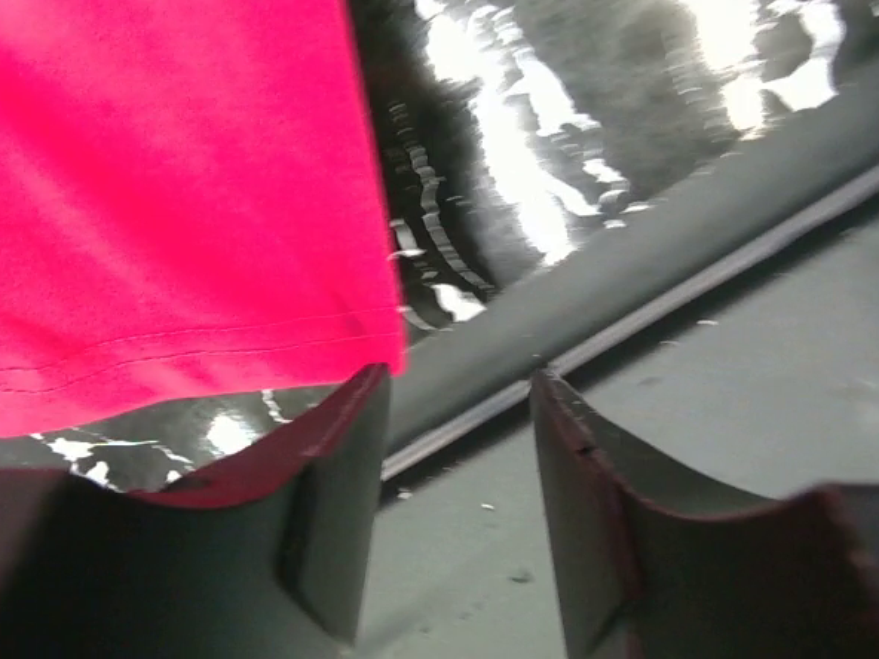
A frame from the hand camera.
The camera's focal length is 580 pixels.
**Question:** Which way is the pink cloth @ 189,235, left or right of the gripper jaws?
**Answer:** Left.

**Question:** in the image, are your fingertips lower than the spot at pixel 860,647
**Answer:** No.

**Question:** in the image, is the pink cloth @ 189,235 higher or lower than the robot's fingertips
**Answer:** Higher.

